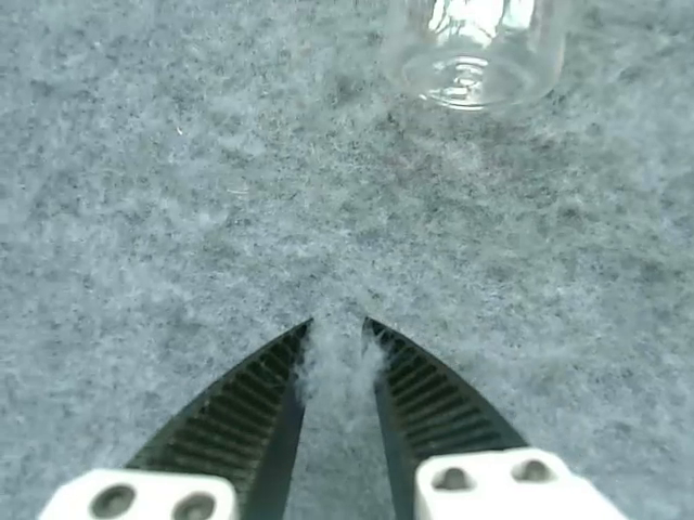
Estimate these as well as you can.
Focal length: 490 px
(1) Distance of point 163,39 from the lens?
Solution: 14.7 cm.
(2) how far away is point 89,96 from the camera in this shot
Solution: 14.9 cm.
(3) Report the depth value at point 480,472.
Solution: 7.5 cm.
